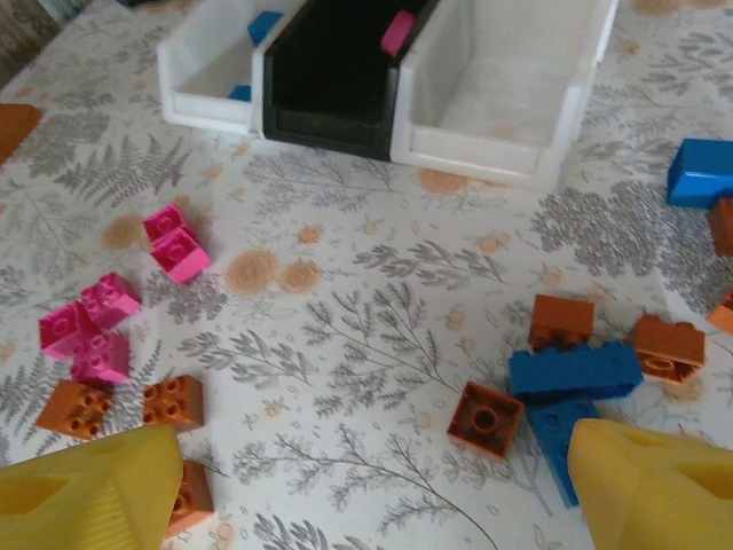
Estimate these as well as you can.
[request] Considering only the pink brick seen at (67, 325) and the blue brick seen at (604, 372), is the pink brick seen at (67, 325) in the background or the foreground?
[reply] the background
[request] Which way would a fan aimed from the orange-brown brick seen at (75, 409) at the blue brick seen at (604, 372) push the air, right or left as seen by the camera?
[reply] right
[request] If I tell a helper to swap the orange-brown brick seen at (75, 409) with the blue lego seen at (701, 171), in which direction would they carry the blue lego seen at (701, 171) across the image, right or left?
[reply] left
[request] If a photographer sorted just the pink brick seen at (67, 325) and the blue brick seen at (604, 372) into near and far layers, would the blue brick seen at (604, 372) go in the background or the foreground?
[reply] the foreground
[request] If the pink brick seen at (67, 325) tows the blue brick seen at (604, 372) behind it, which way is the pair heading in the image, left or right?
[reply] left
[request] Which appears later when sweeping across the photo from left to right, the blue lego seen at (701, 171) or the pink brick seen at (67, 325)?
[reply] the blue lego
